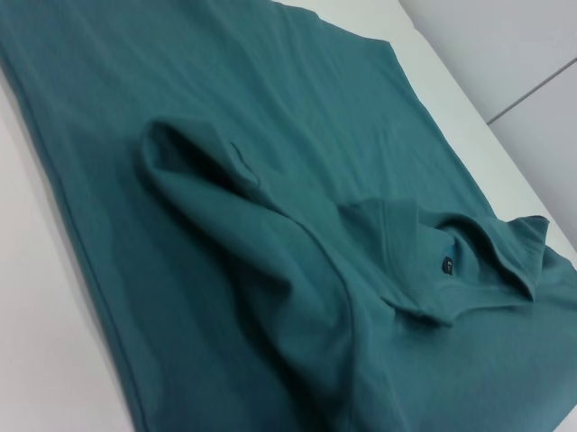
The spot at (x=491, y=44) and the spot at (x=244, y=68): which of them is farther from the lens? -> The spot at (x=491, y=44).
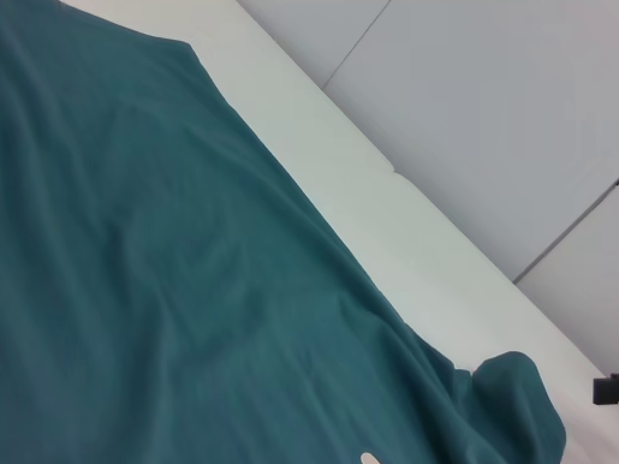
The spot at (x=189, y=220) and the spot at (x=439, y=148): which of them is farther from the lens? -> The spot at (x=439, y=148).
